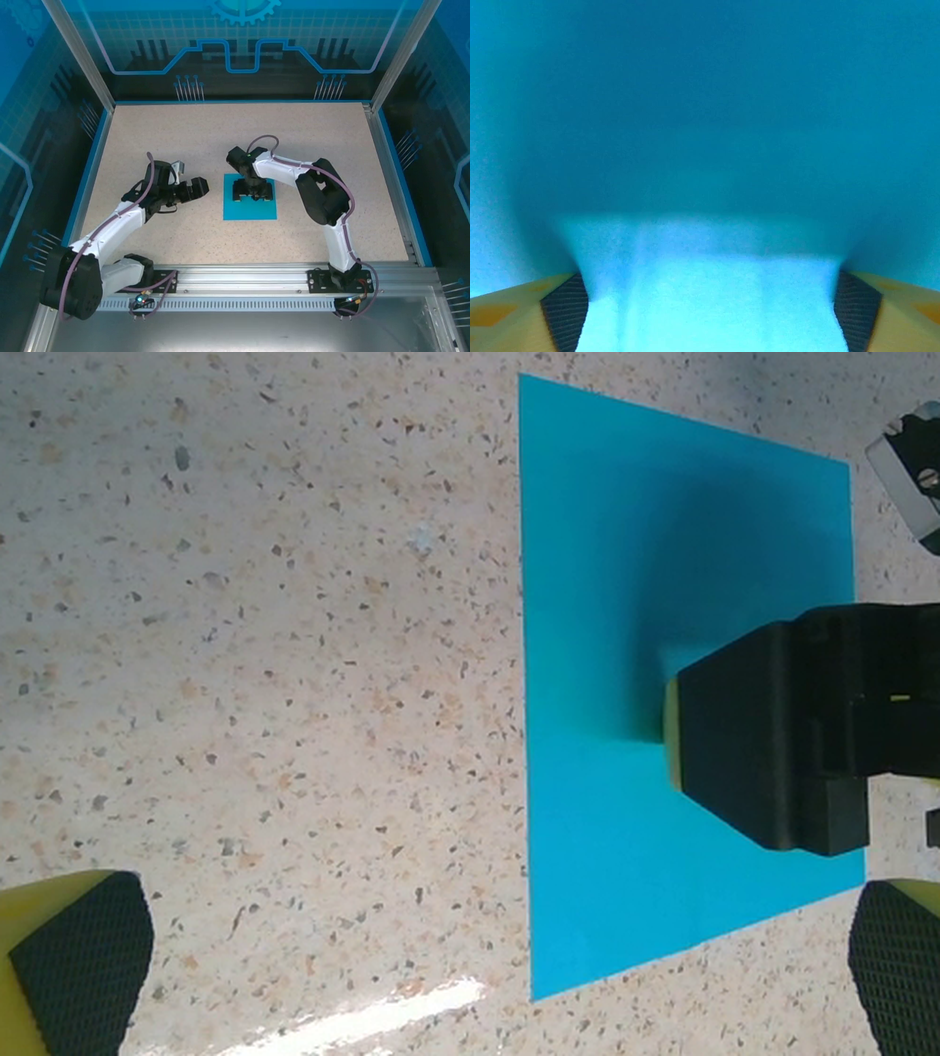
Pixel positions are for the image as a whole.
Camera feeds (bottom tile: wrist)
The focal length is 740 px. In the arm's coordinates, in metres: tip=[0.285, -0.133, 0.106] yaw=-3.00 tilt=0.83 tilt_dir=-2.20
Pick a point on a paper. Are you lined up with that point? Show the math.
Paper: pixel (640, 625)
Where the gripper would land if lowered vertically: (250, 813)
Error right in the image ~ 0.131 m
Error up in the image ~ 0.053 m
Image right, in the arm's axes = (cos(yaw), sin(yaw)) = (cos(-3.00), sin(-3.00)) = (-0.990, -0.141)
Image up, in the arm's axes = (-sin(yaw), cos(yaw)) = (0.141, -0.990)
Move = error right * image right + error up * image up = 0.131 * (-0.990, -0.141) + 0.053 * (0.141, -0.990) = (-0.122, -0.071) m
Target = tip + move = (0.285, -0.133) + (-0.122, -0.071) = (0.163, -0.204) m
Distance to move = sqrt((-0.122)**2 + (-0.071)**2) = 0.141 m
Lined up (within 0.02 m)? 0.141 >= 0.02, so no
